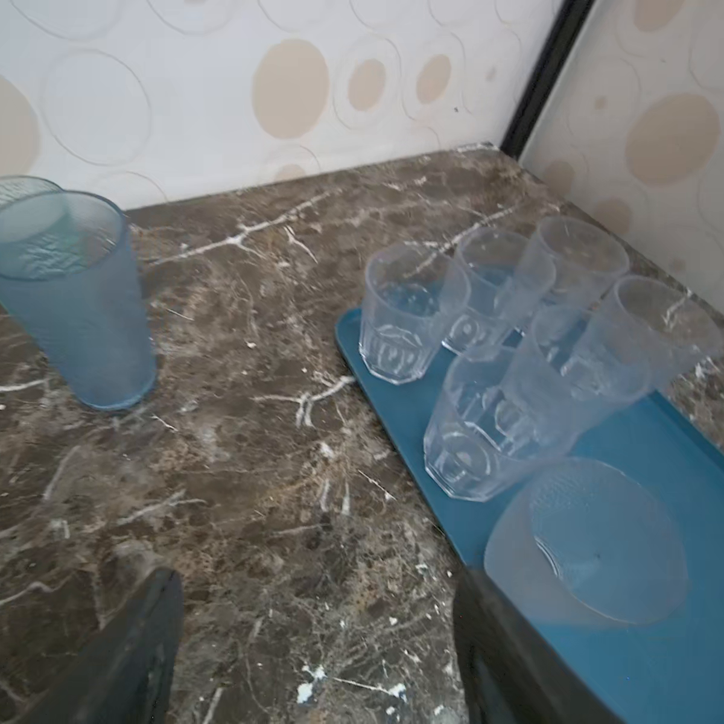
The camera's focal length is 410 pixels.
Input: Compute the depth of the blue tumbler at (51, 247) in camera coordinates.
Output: 28.8 cm
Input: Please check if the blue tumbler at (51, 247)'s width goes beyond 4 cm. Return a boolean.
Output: True
